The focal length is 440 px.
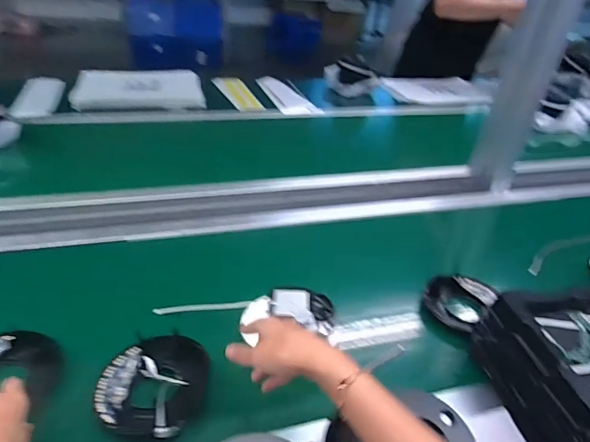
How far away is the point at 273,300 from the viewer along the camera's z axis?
60.0 cm

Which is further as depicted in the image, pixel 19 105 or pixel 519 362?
pixel 19 105

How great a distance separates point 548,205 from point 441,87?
79.5 centimetres

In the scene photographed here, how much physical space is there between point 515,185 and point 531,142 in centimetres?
35.6

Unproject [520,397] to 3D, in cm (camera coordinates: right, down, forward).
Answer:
(26.1, 20.4, 50.0)

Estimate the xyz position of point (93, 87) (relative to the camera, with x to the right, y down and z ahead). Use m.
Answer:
(-0.586, -0.389, 1.272)

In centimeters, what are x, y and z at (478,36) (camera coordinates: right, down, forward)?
(71.5, -72.2, 171.8)

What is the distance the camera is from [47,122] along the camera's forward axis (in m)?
1.200

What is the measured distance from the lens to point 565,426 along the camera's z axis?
0.437 metres

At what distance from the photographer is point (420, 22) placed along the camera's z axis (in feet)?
5.796

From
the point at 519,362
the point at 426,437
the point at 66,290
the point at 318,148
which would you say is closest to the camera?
the point at 426,437

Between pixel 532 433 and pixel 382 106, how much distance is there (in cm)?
129.6

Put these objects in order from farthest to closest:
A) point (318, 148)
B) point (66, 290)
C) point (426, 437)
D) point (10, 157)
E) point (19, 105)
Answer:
point (318, 148) → point (19, 105) → point (10, 157) → point (66, 290) → point (426, 437)

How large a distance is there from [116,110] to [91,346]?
0.749m

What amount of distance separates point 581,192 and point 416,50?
104.4 cm

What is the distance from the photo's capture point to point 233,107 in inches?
54.10

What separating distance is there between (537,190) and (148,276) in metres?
0.952

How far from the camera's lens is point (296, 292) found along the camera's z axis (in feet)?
1.963

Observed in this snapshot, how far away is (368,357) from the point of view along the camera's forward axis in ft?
1.936

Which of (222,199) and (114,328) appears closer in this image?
(114,328)

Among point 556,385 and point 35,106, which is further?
point 35,106

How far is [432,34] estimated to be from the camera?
177.7 cm

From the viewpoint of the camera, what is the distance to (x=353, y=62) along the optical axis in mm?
1543
